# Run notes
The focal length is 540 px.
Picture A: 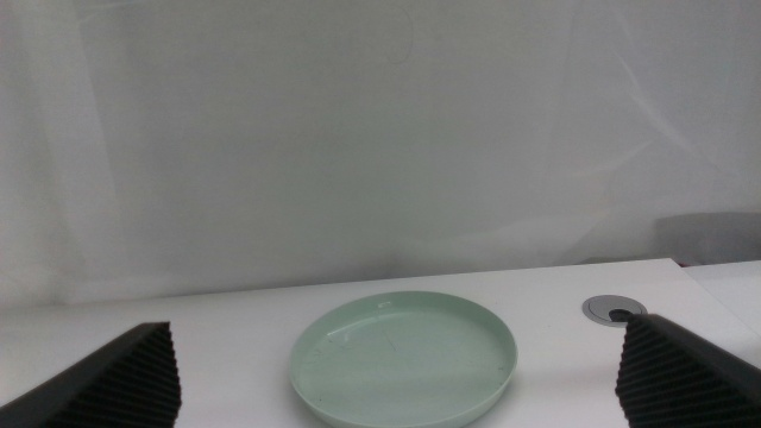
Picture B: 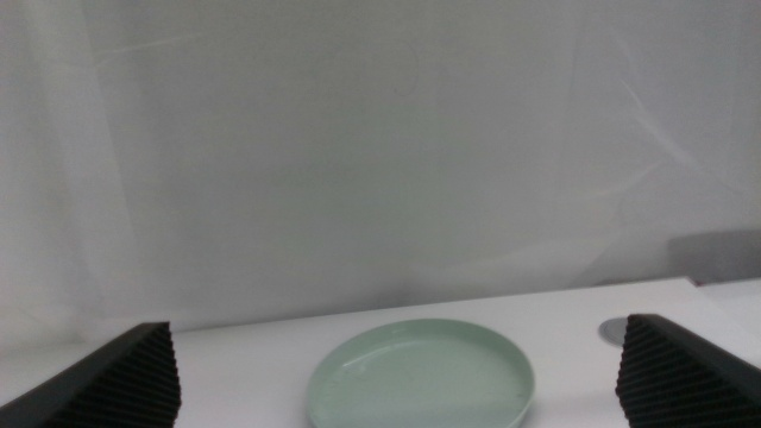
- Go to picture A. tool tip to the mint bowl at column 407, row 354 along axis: 291 mm
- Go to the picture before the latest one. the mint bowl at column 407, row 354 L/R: Right
